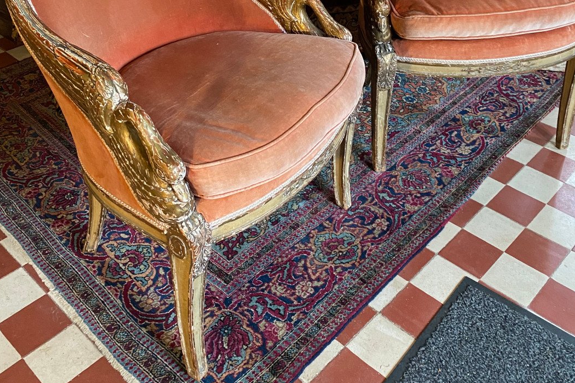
Could a parallel gripper set to 0.7 metres close around the velvet seat cushion at (x=247, y=105)?
=> yes
Quick one: depth of the velvet seat cushion at (x=247, y=105)? Answer in metres.
=> The velvet seat cushion at (x=247, y=105) sits about 1.79 metres away.
Estimate how far from the lens the swan neck carved armrest at (x=106, y=111) is. Answer in metres.
=> Looks like 1.67 metres.
